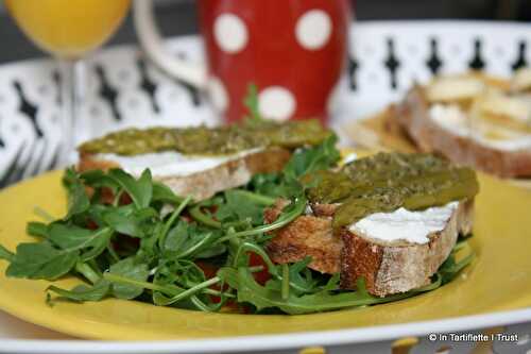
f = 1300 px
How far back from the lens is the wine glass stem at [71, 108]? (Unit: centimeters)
75.1cm.

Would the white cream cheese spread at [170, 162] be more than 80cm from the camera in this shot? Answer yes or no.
No.

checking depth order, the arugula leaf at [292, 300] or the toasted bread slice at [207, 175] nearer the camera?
The arugula leaf.

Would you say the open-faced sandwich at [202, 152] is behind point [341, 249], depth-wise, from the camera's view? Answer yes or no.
Yes.

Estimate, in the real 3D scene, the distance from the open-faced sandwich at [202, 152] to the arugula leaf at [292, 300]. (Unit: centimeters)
12.7cm.

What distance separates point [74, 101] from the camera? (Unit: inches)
29.6in.

